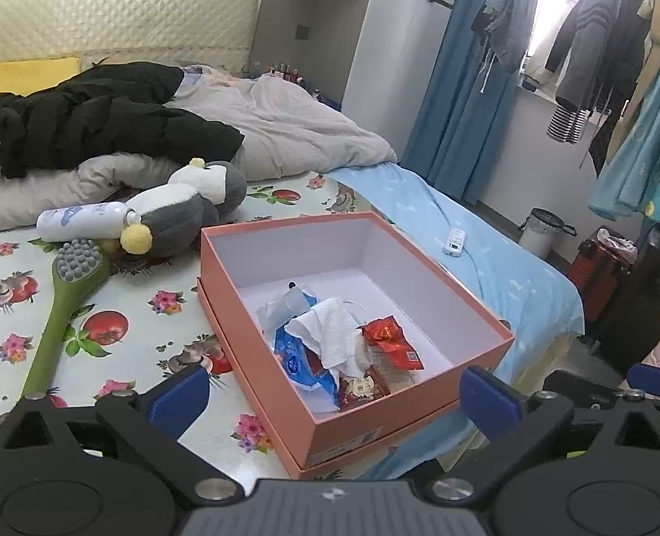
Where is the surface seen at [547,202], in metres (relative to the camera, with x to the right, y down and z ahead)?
(1.393, -0.426, 2.299)

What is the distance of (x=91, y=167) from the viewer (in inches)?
27.82

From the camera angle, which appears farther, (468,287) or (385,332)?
(468,287)

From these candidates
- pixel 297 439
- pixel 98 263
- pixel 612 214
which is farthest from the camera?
pixel 612 214

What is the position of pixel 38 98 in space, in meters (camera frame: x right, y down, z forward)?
(-0.645, -0.380, 0.659)

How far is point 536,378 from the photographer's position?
41.46 inches

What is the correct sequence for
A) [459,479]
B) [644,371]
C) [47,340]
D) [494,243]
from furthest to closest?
[494,243], [47,340], [644,371], [459,479]

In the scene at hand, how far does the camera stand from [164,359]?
49.5cm

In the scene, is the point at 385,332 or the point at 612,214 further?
the point at 612,214

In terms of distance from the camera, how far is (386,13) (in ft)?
6.377

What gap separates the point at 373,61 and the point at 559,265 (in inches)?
65.13

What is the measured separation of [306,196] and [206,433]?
26.59 inches

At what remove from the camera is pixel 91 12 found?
1372 millimetres

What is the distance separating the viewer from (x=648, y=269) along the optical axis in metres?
1.347

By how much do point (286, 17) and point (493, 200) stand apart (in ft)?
5.948

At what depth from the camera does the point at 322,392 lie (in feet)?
1.496

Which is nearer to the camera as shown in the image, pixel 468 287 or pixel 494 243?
pixel 468 287

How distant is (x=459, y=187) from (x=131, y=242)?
243.7 centimetres

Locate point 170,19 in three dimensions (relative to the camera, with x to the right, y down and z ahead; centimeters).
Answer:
(-81.5, -126.9, 164.5)

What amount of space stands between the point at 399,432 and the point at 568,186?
232.8cm

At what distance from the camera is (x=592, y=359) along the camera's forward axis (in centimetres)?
161.6

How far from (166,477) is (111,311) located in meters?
0.560

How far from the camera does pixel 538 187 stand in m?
2.329
